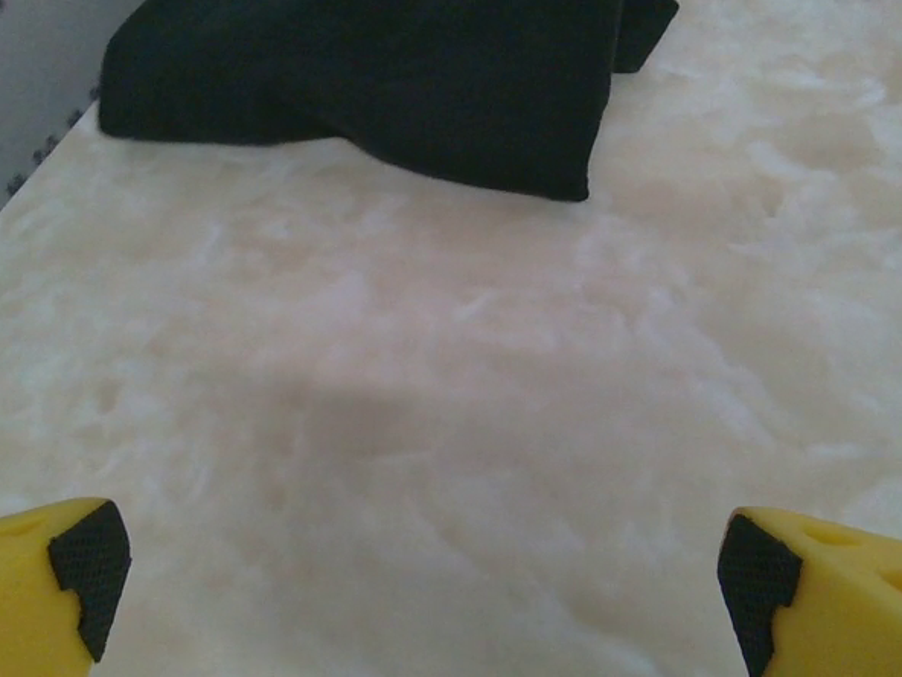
> Q: in the gripper frame, how should the end effector translate to align with the black cloth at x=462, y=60?
A) 1.6 centimetres right, then 5.9 centimetres down B) 1.6 centimetres right, then 5.9 centimetres up
B)
> If we only count the gripper's forward direction, how far is the black cloth from the fingertips?
A) 10.0 centimetres B) 19.6 centimetres
B)
